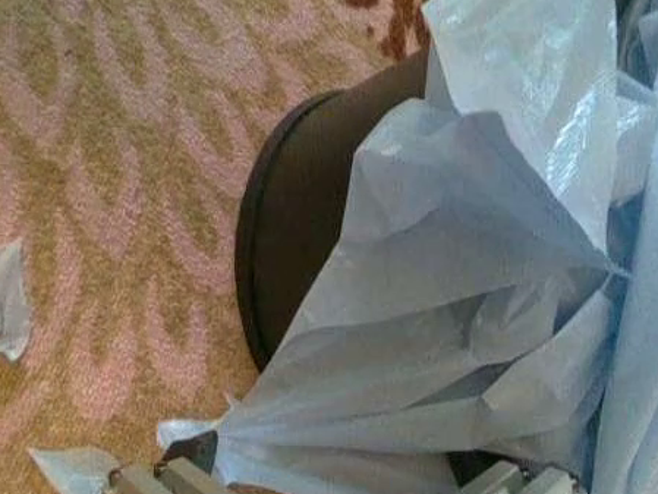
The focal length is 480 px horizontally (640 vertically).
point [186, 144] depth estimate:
14.0 inches
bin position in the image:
[299, 181]
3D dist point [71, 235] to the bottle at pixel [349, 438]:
Can't see any bottle
